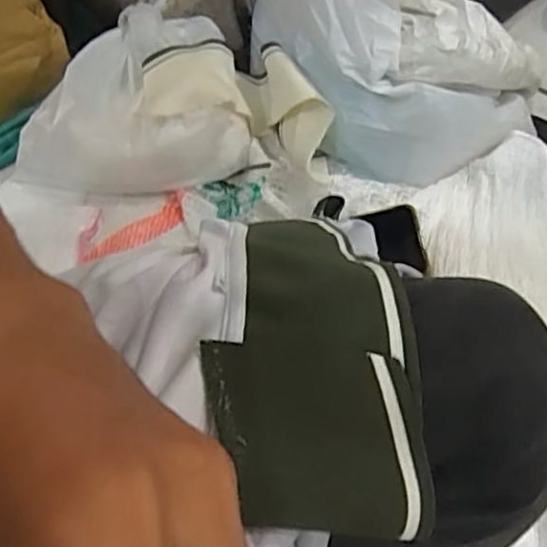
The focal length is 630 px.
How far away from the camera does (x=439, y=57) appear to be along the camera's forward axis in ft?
1.734

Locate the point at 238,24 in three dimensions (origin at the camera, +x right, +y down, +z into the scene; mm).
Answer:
(-40, -302, 733)

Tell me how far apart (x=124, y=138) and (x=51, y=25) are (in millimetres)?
180

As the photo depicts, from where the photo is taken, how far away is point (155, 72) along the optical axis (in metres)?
0.593

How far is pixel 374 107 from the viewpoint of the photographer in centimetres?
55.6

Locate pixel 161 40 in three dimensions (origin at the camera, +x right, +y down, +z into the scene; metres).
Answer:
(-0.106, -0.232, 0.612)

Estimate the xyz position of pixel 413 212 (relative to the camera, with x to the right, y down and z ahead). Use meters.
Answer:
(0.126, -0.057, 0.543)

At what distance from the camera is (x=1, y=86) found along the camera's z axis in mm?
651

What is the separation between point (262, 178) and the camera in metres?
0.583

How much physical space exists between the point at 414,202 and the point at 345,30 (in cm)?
16.7

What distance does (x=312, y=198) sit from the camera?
572mm

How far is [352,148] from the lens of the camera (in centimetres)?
58.4

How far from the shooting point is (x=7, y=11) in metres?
0.603

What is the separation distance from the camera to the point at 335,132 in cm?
58.5
